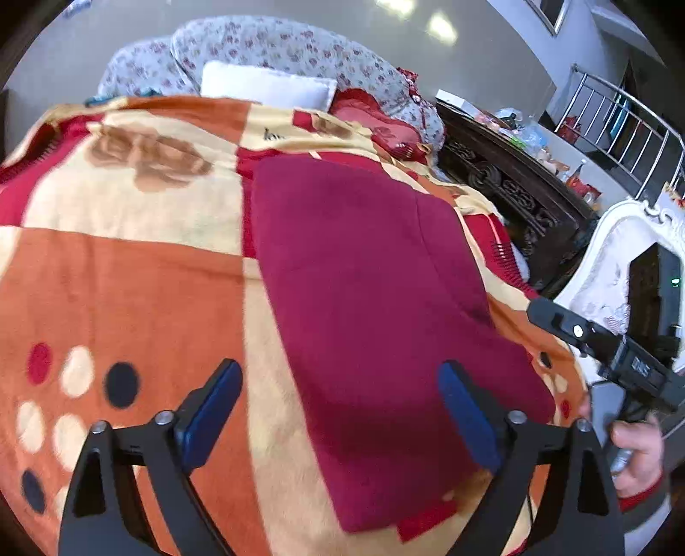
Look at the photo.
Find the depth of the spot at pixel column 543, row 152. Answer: 94.8cm.
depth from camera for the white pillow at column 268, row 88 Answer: 55.0cm.
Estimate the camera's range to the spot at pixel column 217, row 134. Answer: 33.7cm.
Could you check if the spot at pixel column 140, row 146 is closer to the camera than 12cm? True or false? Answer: False.
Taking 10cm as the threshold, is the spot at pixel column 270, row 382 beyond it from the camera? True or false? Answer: True.
